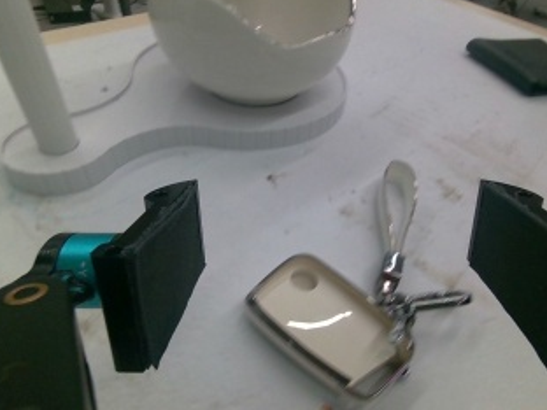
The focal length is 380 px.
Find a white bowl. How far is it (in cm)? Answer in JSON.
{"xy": [253, 41], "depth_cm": 20.8}
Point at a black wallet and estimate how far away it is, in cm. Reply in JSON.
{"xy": [528, 63], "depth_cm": 38.6}
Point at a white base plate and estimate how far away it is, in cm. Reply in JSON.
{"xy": [134, 125], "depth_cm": 23.6}
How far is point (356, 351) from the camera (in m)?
0.152
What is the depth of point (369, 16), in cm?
47.5
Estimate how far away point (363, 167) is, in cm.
25.6
